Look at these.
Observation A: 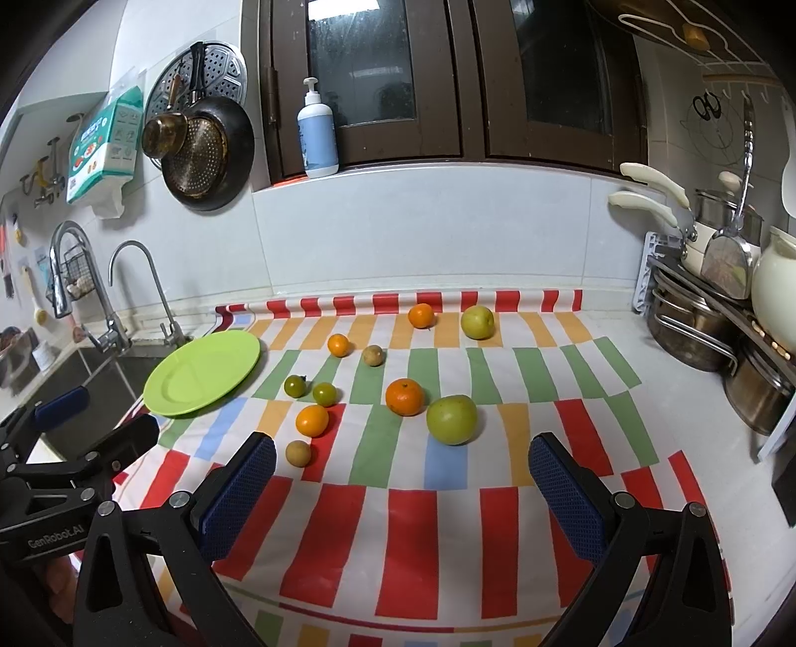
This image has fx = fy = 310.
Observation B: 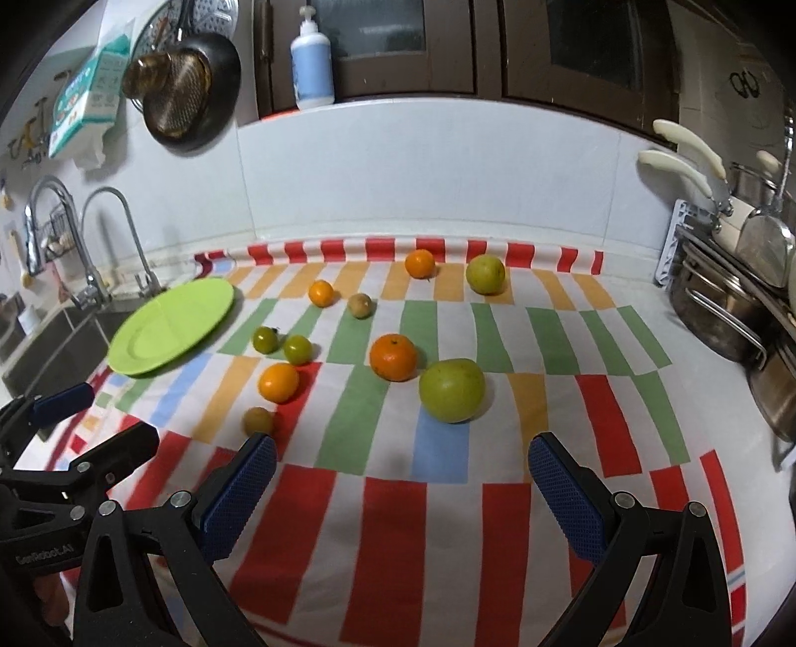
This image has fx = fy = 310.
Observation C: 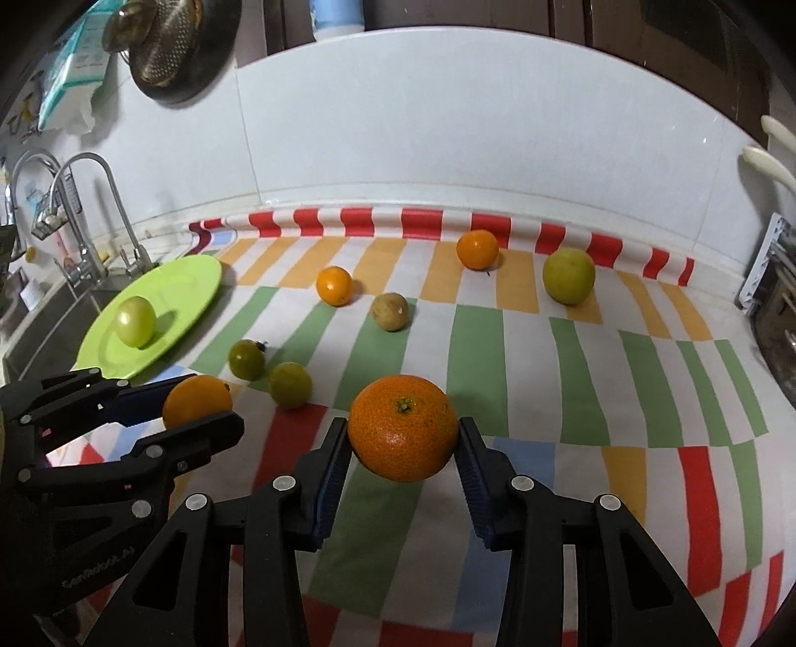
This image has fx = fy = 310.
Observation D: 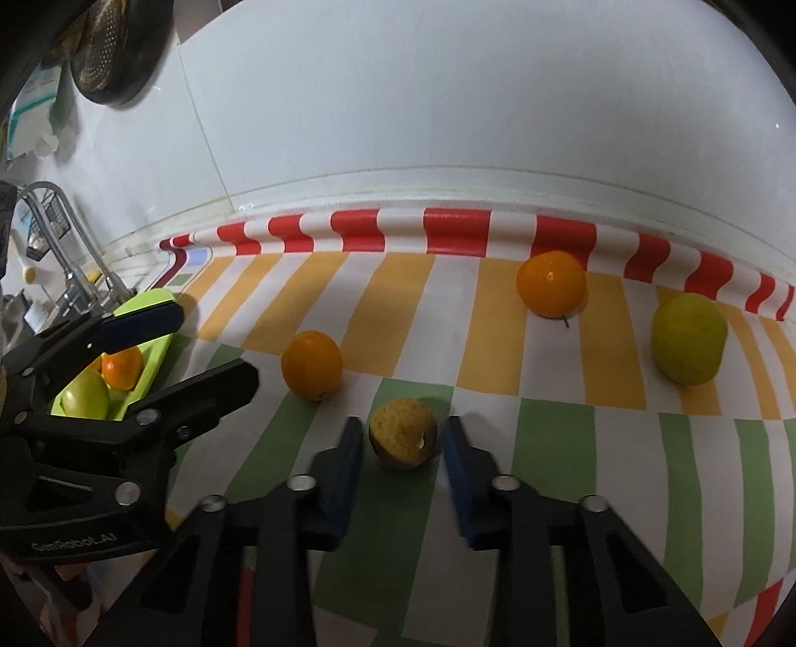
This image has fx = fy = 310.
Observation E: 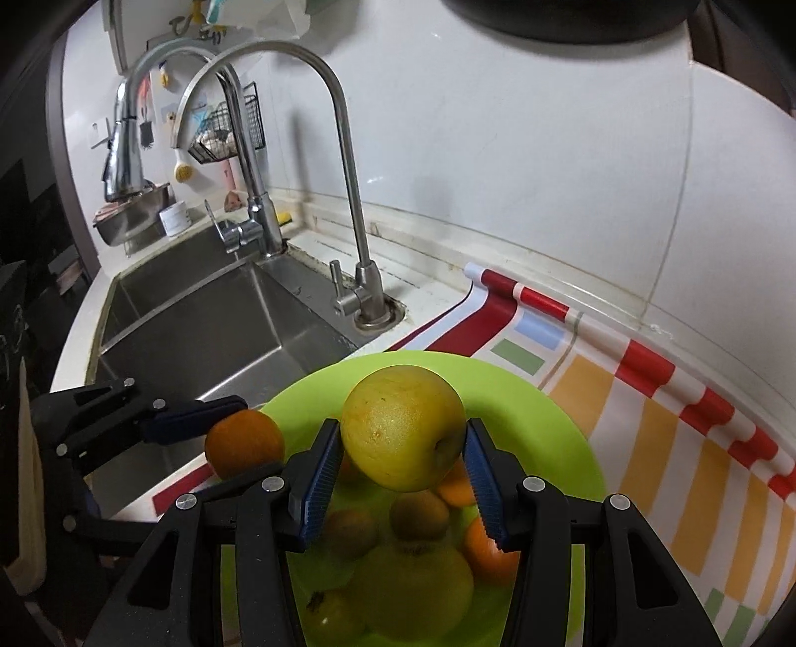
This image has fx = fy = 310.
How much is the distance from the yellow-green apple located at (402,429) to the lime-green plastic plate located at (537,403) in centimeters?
Somewhere around 11.4cm.
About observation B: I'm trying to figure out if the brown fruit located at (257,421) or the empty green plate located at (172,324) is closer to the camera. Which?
the brown fruit
